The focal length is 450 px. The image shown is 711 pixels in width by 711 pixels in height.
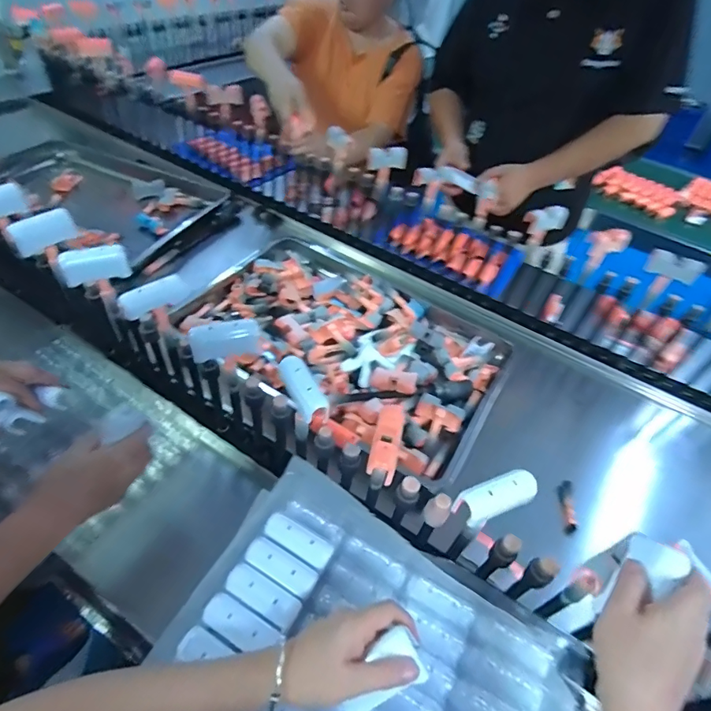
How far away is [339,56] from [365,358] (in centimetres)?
90.3

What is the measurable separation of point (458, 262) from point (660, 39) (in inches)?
21.97

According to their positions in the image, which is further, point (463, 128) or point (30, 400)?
point (463, 128)

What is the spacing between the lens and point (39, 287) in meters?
0.864

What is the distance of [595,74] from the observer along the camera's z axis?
92.1 cm

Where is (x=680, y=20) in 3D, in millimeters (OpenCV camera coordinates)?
(616, -634, 846)

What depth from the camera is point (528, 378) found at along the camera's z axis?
1.066 meters

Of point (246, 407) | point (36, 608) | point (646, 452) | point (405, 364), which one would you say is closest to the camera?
point (246, 407)

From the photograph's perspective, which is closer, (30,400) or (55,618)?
(30,400)

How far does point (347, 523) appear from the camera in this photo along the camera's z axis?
50.6cm

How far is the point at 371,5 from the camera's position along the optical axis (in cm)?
110.2

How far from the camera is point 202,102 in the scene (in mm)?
1155

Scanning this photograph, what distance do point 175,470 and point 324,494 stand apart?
0.277m

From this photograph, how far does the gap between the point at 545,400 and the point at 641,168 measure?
1382 millimetres

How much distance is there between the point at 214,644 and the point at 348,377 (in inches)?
18.80

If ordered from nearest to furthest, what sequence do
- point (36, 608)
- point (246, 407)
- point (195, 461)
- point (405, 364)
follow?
point (246, 407), point (195, 461), point (405, 364), point (36, 608)

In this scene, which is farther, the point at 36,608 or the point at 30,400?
the point at 36,608

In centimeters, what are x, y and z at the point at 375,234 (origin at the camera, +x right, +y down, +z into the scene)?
(4.8, -28.7, 105.8)

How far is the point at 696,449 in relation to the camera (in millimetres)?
924

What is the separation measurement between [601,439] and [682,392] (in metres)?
0.181

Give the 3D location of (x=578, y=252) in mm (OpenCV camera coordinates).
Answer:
(423, -195, 848)

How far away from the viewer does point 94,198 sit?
1.410 m

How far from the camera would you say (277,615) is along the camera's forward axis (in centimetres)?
41.9
